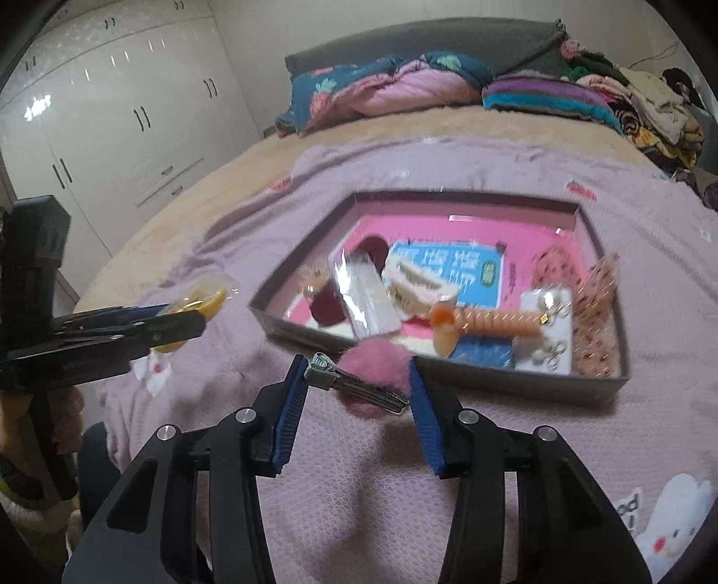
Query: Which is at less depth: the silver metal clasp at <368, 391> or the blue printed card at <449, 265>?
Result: silver metal clasp
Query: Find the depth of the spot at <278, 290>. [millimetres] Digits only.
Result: 270
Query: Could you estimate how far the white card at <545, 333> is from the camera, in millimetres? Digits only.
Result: 149
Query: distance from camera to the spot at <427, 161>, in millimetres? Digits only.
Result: 458
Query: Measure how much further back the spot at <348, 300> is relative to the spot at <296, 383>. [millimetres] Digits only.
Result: 123
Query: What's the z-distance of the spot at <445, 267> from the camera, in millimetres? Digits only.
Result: 256
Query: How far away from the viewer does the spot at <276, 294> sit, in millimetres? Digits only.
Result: 267
